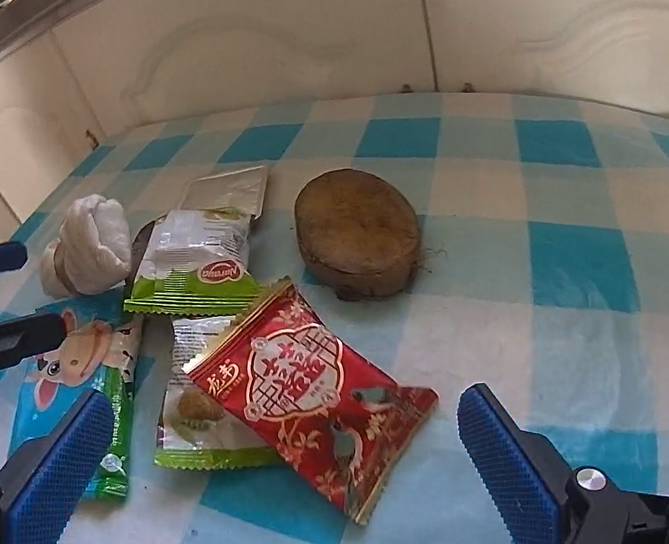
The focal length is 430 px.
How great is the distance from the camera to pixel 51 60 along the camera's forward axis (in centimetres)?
39.1

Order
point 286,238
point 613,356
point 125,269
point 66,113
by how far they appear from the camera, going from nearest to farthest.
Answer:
1. point 613,356
2. point 125,269
3. point 286,238
4. point 66,113

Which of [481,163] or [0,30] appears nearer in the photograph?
[481,163]

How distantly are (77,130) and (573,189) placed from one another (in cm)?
56.1

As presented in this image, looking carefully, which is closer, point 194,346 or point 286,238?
point 194,346

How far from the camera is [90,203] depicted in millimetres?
179

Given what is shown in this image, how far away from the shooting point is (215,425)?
0.492 feet

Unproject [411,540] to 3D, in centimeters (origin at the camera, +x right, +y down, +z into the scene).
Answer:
(2.7, 8.7, 11.9)

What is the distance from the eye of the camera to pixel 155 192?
0.308 metres

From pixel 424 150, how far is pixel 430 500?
21.4 cm

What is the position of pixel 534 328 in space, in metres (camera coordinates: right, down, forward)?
(0.085, 0.023, 0.166)

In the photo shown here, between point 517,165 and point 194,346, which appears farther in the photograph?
point 517,165

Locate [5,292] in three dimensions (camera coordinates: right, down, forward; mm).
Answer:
(-257, 17, 264)

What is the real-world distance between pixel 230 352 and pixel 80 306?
123 mm

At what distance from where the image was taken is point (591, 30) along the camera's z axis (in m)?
0.243

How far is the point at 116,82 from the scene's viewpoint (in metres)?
0.402

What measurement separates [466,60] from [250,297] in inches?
10.30

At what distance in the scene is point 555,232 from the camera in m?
0.199

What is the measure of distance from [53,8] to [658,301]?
0.562 m

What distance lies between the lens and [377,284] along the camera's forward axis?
7.28 inches

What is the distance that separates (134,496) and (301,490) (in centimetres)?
7.0

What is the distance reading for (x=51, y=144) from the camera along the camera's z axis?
1.673 ft

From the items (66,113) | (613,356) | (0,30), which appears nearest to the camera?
(613,356)
